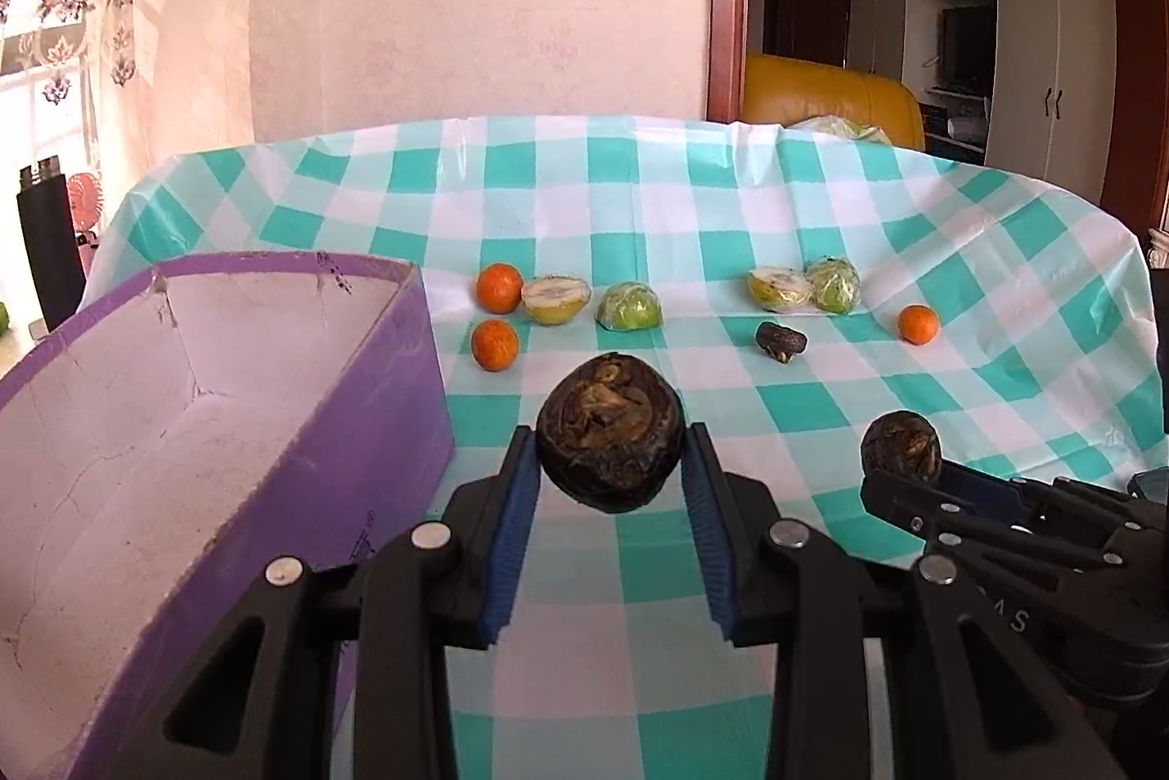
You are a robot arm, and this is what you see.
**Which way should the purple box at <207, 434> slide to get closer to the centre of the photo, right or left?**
Right.

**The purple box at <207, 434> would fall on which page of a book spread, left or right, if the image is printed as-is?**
Left.

